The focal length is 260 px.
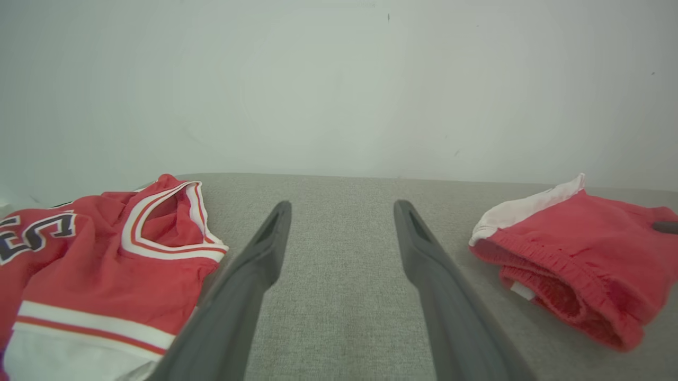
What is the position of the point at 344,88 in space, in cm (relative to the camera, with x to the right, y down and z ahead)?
(0.7, -22.8, 50.5)

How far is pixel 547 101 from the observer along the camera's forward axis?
51.6 cm

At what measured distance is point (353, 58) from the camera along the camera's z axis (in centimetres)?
48.0

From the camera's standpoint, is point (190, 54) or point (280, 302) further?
point (190, 54)

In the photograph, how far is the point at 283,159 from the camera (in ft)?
1.876

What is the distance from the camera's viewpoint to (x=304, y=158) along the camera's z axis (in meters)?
0.571

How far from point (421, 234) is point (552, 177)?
699 mm

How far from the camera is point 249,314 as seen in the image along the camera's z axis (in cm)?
7.0

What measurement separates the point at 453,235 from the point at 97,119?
0.728 m

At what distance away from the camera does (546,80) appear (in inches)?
19.61

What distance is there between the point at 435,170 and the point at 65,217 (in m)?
0.598

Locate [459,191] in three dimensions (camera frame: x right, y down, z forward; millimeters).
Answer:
(180, -18, 386)

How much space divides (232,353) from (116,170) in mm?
730

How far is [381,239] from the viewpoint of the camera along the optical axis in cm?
27.2

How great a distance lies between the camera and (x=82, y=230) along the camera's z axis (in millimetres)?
189

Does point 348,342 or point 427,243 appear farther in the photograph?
point 348,342

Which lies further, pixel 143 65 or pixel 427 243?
pixel 143 65
